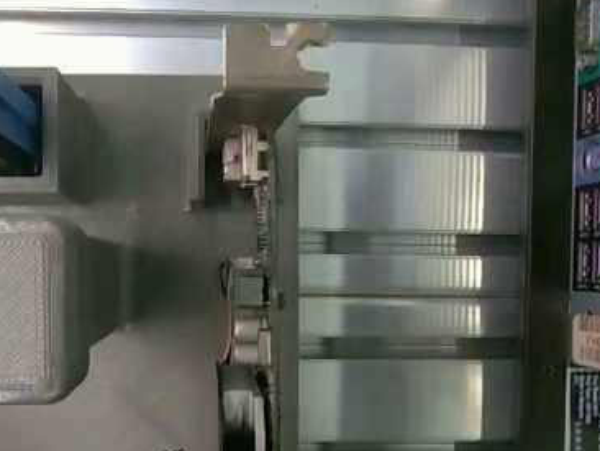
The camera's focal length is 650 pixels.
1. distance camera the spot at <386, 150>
The depth is 25.0 cm.
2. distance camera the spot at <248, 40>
The depth is 11.7 cm.
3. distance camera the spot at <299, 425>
The depth is 24.0 cm.
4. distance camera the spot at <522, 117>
The depth is 25.5 cm.
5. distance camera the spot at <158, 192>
The depth is 23.1 cm.
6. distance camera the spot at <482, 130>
The depth is 25.6 cm.
